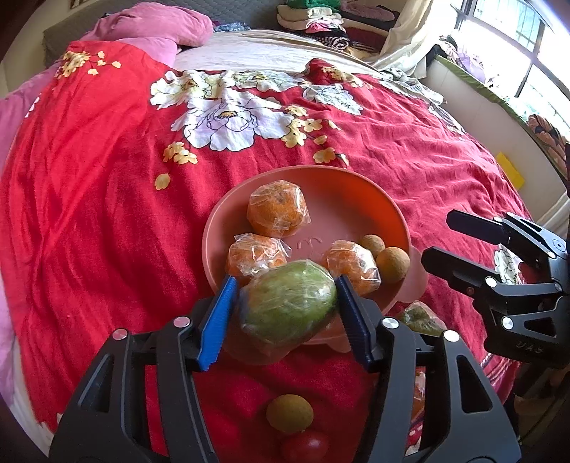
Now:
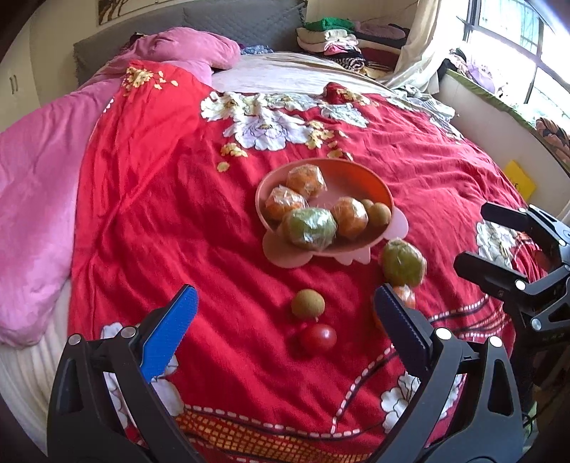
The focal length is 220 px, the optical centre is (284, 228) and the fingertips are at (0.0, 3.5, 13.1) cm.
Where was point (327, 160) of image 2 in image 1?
[313, 168]
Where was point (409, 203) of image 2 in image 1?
[424, 233]
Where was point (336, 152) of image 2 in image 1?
[326, 153]
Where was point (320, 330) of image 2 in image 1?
[307, 440]
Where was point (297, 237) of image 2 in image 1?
[271, 328]
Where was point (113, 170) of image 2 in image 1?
[30, 200]
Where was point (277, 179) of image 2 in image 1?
[236, 203]
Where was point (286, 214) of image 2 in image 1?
[250, 286]
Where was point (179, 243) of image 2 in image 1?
[108, 309]
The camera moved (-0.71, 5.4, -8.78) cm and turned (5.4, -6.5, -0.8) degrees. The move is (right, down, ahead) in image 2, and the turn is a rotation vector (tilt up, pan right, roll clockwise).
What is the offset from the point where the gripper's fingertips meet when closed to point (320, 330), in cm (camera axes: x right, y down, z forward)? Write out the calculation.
Match in image 1: (307, 440)
Lens distortion: too large to triangulate
Depth ≈ 15.2 cm
Right of the camera ≈ 2.7 cm
Down from the camera ≈ 7.8 cm
Offset = (right, down, depth) - fingertips = (2.7, 7.8, 15.2) - (0.0, 3.5, 13.1) = (2.7, 4.3, 2.1) cm
Would closing now pinch that exact spot? no
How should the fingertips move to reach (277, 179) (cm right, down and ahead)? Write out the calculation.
Match in image 1: (236, 203)
Lens distortion: small
With the camera's turn undone = (236, 203) rotated by (-5.4, 6.5, 0.8) degrees = (262, 224)
Parallax in y = 224 - 179 = 45 px
Pixels from centre = 224 - 228 = -4 px
Depth = (focal length · move down - pixels from centre · move ahead) / parallax = (220 · 5.4 - (-4) · (-8.78)) / 45 = (1188 - 35.12) / 45 = 1152.88 / 45 = 25.6 cm
Right of the camera = (x - centre x) · depth / focal length = (277 - 284) · 25.6 / 220 = -0.8 cm
Down from the camera = (y - centre y) · depth / focal length = (179 - 228) · 25.6 / 220 = -5.7 cm
Offset = (right, down, depth) - fingertips = (-0.8, -5.7, 25.6) - (0.0, 3.5, 13.1) = (-0.8, -9.2, 12.5) cm
Would closing now pinch that exact spot? no
